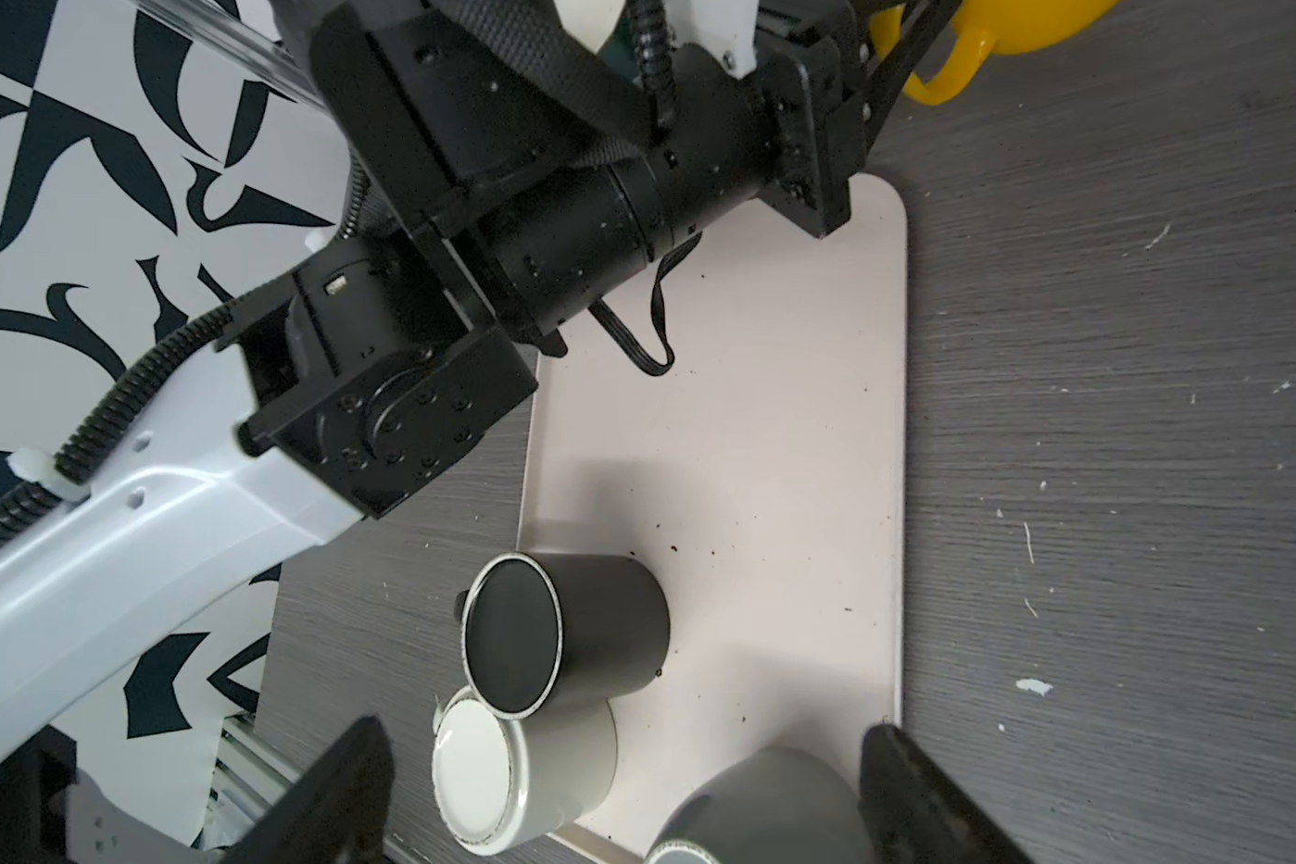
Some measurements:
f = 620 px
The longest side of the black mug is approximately 12.1 cm.
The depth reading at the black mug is 31.7 cm.
